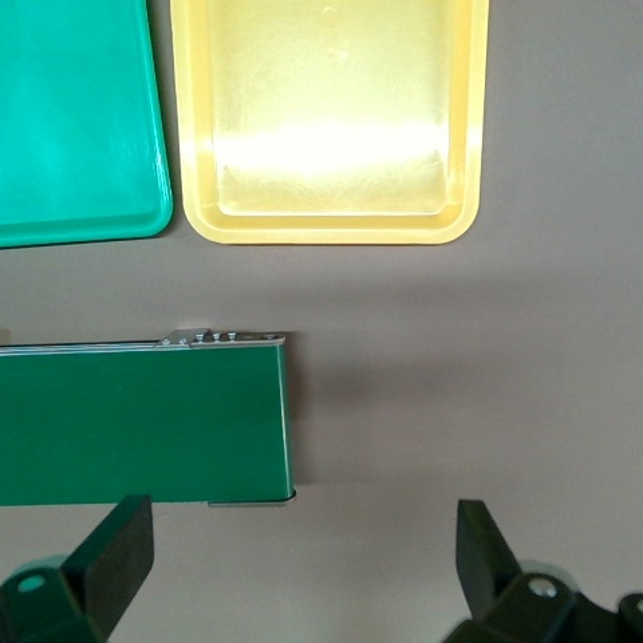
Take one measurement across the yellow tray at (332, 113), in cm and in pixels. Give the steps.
True size ≈ 26.3 cm
Edge pixels: (178, 121), (481, 121)
Apparent size = 481 - 178 = 303 px
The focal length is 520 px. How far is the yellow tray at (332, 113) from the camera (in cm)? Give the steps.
Depth = focal length × true size / apparent size = 520 × 26.3 / 303 = 45.1 cm
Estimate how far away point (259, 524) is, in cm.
56.6
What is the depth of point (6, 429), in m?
0.474
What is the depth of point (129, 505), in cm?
14.0
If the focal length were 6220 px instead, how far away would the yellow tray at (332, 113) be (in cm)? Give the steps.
Depth = focal length × true size / apparent size = 6220 × 26.3 / 303 = 539.9 cm
